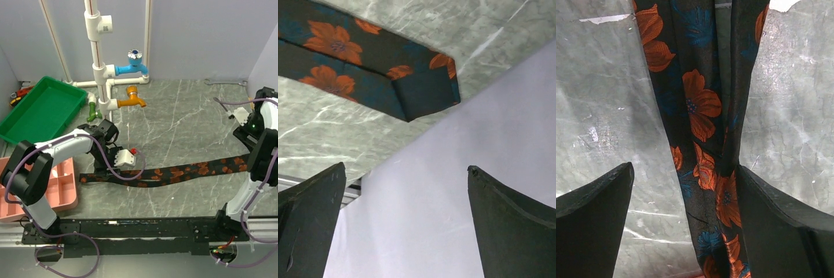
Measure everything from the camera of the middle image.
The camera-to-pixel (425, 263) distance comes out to 26.7 cm.
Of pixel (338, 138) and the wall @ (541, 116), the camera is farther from pixel (338, 138).
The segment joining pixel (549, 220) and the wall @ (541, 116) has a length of 16.8 cm.
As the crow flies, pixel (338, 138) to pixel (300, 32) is 13.3 cm.
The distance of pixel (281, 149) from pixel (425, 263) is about 20.6 cm.
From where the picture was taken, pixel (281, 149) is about 29.0 cm away.
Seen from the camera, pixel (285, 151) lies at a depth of 29.3 cm.
